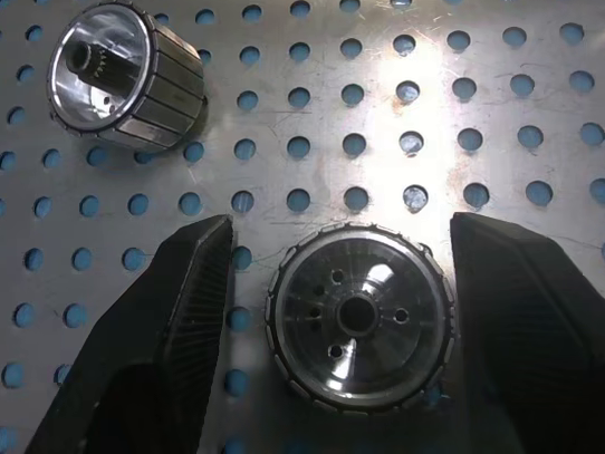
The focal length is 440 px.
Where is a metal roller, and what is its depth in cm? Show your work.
Pixel: (126, 86)
Edge pixels: (59, 41), (192, 125)
Apparent size = sqrt((192 - 59)^2 + (125 - 41)^2) = 157 px
True size: about 4.1 cm
Depth = focal length * true size / apparent size = 440 * 4.1 / 157 = 11.5 cm
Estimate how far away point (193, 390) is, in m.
0.075
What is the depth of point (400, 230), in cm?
11.1
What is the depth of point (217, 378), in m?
0.106
